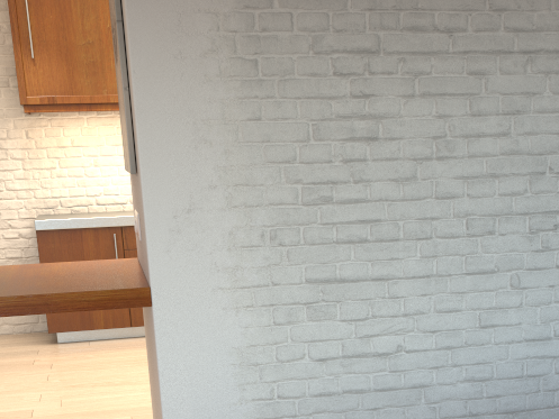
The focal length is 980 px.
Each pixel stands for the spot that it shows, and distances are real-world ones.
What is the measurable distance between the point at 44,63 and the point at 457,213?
4436 mm

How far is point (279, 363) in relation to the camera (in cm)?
374

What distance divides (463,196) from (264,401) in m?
1.10

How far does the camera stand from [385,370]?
12.5ft

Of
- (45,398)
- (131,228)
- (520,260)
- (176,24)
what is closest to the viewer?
(176,24)

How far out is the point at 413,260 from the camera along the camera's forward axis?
3816 millimetres

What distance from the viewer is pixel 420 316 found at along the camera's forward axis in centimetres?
383

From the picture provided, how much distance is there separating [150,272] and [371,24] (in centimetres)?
120

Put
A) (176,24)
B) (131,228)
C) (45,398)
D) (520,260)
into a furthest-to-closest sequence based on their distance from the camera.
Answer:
(131,228), (45,398), (520,260), (176,24)

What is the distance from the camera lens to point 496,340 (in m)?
3.90

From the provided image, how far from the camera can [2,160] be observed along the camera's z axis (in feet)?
25.8

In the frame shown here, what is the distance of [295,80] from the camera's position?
12.1 feet

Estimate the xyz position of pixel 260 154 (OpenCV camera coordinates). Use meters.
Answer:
(-0.07, -0.19, 3.69)

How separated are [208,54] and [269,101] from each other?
0.85ft

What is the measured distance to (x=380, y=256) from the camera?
3.79m

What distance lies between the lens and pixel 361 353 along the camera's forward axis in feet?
12.5

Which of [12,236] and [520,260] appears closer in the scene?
[520,260]

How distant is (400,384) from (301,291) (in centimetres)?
55

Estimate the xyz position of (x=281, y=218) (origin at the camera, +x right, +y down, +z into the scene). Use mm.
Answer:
(9, 36, 3717)

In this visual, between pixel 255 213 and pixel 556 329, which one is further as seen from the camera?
pixel 556 329

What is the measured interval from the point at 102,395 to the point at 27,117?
2.85m

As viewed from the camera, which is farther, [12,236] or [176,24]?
[12,236]

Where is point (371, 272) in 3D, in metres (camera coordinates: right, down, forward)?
(0.35, 0.24, 3.79)
